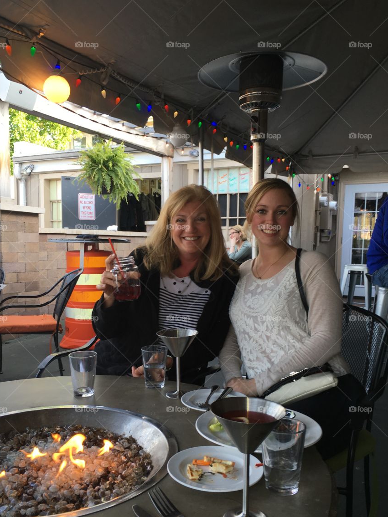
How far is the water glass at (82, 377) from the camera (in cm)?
155.1
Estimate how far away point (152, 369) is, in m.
1.631
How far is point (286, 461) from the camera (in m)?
0.960
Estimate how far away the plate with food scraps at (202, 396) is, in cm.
150.8
